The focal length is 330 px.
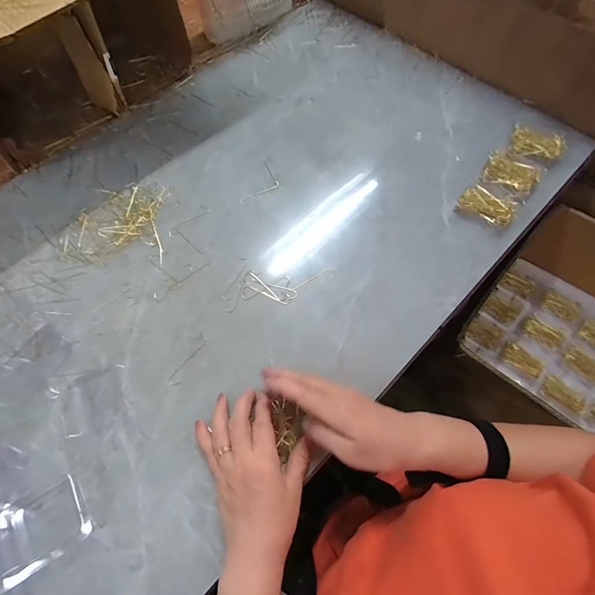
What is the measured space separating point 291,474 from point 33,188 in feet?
1.809

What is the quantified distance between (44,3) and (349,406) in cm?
53.3

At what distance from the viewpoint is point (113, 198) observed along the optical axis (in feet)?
1.624

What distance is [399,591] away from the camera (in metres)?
0.228

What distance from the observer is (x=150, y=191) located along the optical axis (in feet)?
1.636

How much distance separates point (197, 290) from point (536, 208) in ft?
1.638

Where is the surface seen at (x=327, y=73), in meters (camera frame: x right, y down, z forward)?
(0.056, -0.409, 0.613)

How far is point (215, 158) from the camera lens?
1.712ft

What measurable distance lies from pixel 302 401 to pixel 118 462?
0.702 feet

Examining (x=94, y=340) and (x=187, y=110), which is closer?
(x=94, y=340)

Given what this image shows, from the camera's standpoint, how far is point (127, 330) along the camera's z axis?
0.412 meters

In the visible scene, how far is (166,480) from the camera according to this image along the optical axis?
347 mm

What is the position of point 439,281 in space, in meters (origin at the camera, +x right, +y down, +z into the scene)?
(0.185, -0.021, 0.439)

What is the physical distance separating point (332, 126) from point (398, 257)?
27.3 cm

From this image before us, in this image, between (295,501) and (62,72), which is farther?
(62,72)

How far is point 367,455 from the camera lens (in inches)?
11.38

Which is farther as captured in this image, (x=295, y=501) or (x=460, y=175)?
(x=460, y=175)

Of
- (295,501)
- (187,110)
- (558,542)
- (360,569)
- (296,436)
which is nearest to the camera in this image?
(558,542)

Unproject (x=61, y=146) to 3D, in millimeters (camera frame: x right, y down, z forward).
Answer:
(-389, -249, 550)

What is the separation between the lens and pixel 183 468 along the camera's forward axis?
0.351 metres

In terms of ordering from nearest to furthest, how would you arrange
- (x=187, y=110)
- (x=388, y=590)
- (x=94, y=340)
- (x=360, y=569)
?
(x=388, y=590) → (x=360, y=569) → (x=94, y=340) → (x=187, y=110)

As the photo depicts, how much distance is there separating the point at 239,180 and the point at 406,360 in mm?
347

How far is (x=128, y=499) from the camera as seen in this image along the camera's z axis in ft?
1.118
